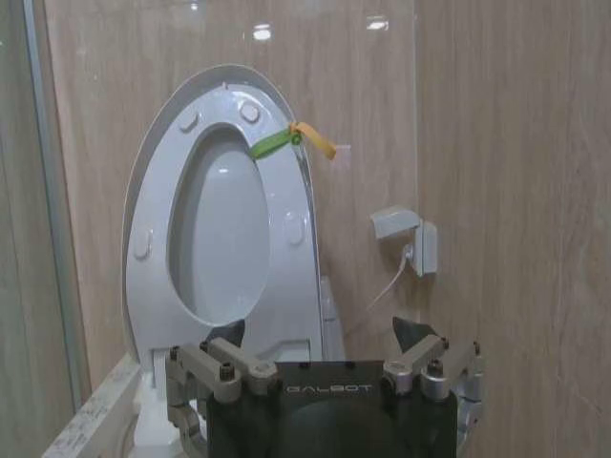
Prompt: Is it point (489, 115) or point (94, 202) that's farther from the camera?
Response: Point (94, 202).

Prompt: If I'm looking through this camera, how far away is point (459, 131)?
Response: Approx. 24.9 inches.

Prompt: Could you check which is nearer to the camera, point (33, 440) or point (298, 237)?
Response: Point (298, 237).

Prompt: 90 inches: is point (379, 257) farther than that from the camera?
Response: No.

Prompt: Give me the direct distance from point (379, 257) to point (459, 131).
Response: Approx. 14.9 inches.

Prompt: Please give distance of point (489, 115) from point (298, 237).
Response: Approx. 14.5 inches.

